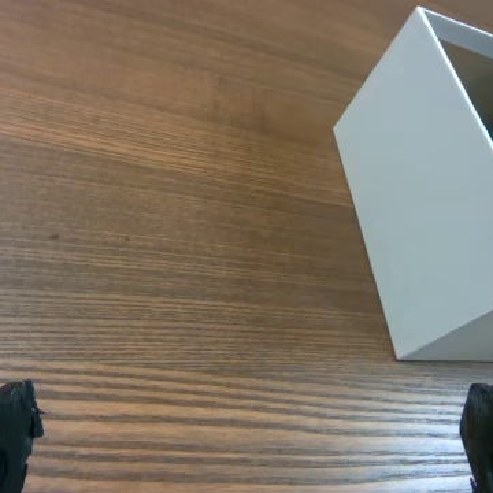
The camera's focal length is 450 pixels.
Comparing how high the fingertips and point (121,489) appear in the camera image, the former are higher.
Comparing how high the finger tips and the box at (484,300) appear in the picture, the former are lower.
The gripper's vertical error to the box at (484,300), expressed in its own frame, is 35 mm down.
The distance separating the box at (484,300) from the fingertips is 145 mm.
